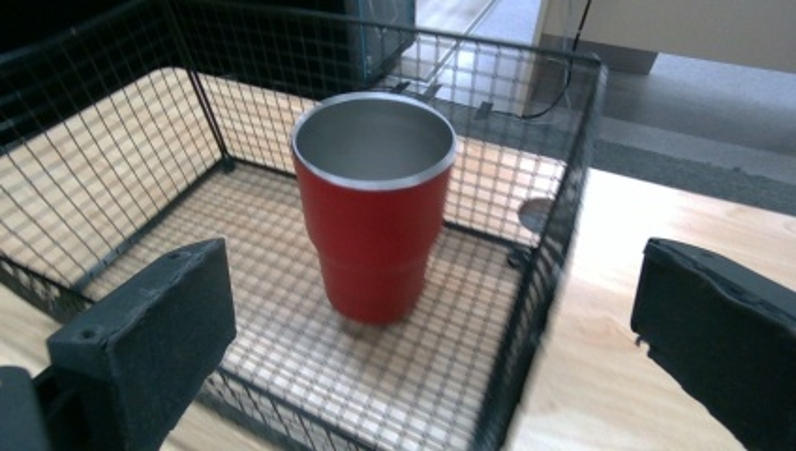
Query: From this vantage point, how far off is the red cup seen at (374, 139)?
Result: about 25.7 cm
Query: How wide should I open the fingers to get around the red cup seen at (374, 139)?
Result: about 7.2 cm
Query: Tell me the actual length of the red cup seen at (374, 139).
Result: about 14.7 cm
